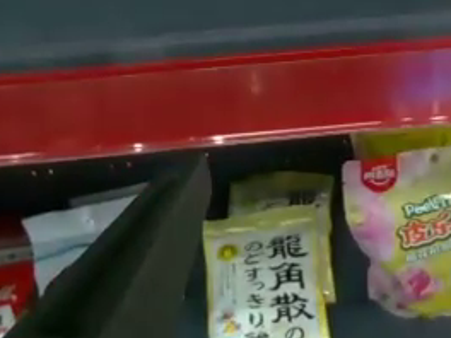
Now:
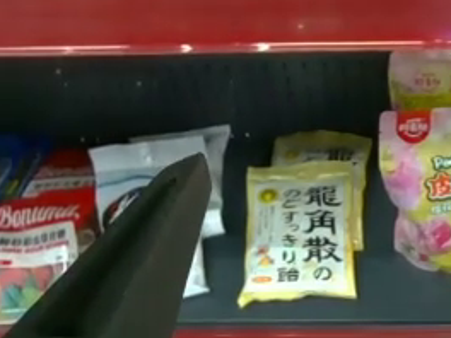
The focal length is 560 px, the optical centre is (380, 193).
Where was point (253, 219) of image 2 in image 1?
[213, 280]
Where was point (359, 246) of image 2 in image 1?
[331, 298]
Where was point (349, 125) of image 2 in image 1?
[308, 166]
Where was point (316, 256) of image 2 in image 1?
[286, 316]
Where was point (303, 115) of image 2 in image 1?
[258, 159]
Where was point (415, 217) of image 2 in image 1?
[390, 268]
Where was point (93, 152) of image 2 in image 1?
[27, 222]
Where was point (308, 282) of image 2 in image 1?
out of view
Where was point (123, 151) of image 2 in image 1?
[62, 217]
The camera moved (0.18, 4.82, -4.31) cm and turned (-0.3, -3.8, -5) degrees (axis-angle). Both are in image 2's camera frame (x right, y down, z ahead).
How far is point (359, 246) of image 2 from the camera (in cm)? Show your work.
Same point in image 1: (331, 298)
Lens distortion: small
Without the rotation = (331, 298) rotated by (0.3, 3.8, 5) degrees = (359, 292)
Parallax in y = 292 - 246 = 46 px
Pixels from centre = 292 - 193 = 99 px
Depth = (focal length * move down - pixels from centre * move ahead) / parallax = (560 * 4.82 - 99 * (-4.31)) / 46 = (2699.2 - (-426.69)) / 46 = 3125.89 / 46 = 68.0 cm
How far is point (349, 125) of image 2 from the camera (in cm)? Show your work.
Same point in image 1: (308, 166)
Lens distortion: small
Without the rotation = (308, 166) rotated by (0.3, 3.8, 5) degrees = (348, 159)
Parallax in y = 159 - 125 = 34 px
Pixels from centre = 159 - 193 = -34 px
Depth = (focal length * move down - pixels from centre * move ahead) / parallax = (560 * 4.82 - (-34) * (-4.31)) / 34 = (2699.2 - 146.54) / 34 = 2552.66 / 34 = 75.1 cm
